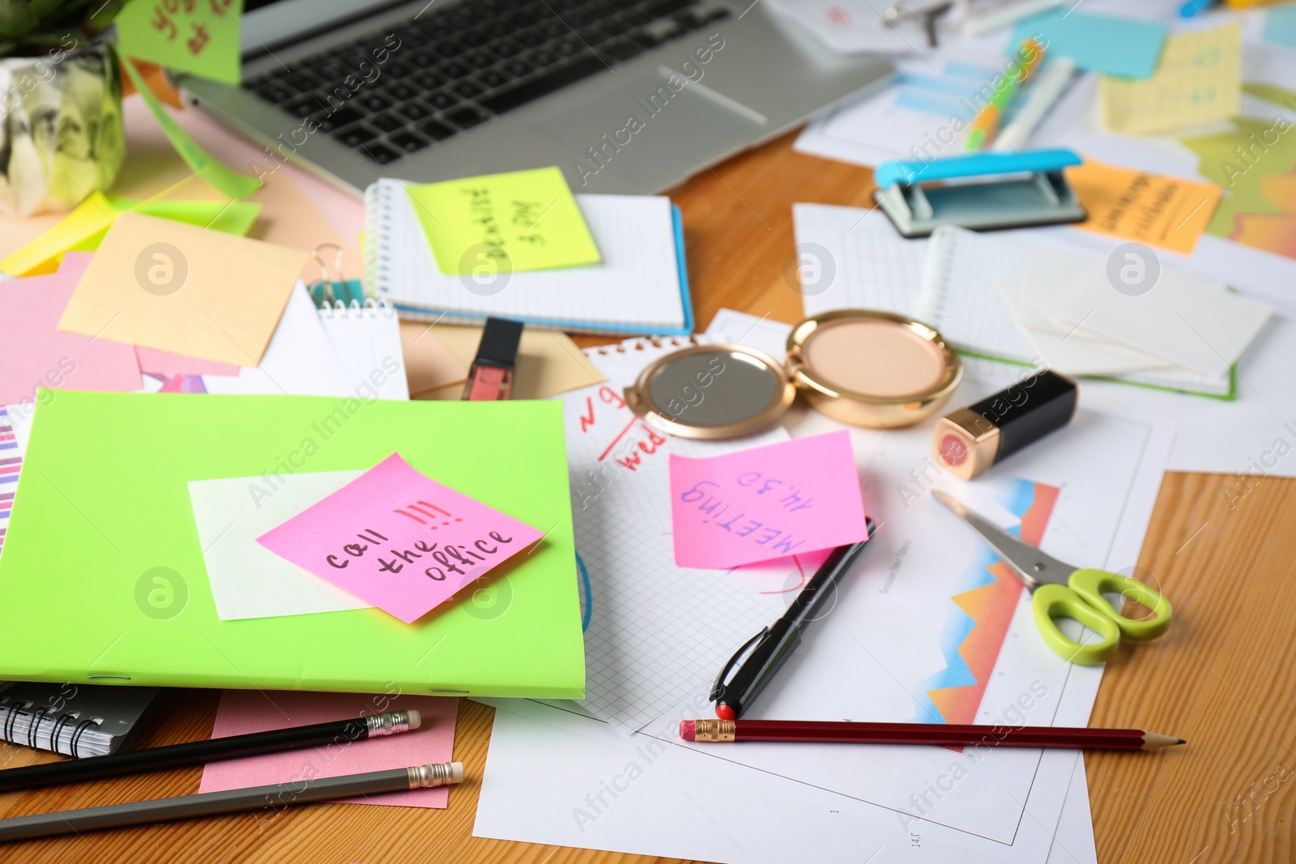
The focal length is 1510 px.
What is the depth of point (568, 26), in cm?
86.6
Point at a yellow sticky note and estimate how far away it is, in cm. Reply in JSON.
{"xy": [183, 291], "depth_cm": 63.3}
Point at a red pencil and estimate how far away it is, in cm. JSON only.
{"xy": [924, 734], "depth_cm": 52.0}
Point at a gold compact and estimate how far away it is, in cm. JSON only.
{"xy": [813, 367], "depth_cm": 65.0}
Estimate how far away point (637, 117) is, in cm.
80.8
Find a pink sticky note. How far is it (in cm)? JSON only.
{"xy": [399, 539], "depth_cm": 53.8}
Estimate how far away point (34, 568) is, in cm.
51.0
